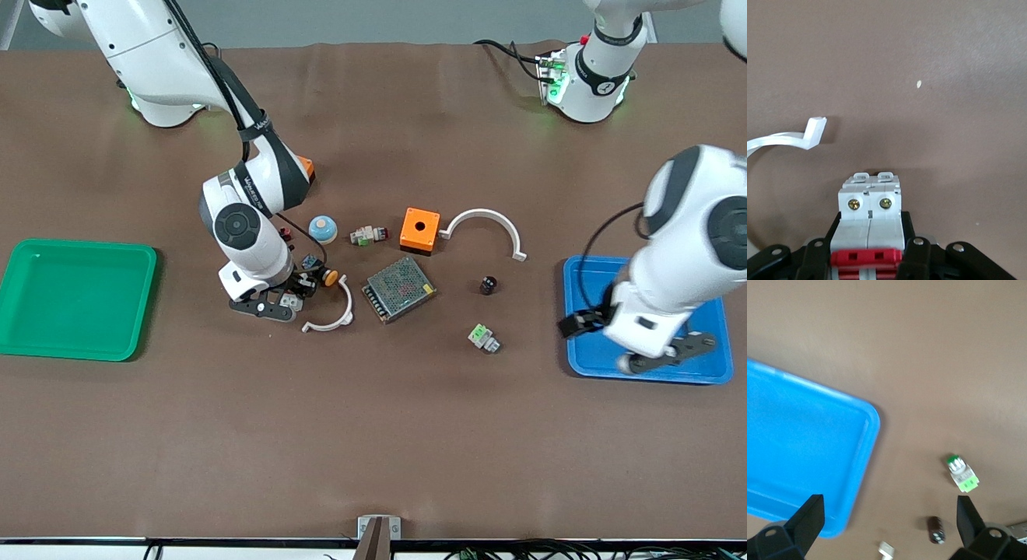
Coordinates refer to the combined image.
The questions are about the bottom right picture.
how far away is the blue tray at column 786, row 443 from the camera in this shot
16.2 in
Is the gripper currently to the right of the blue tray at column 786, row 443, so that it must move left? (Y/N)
Y
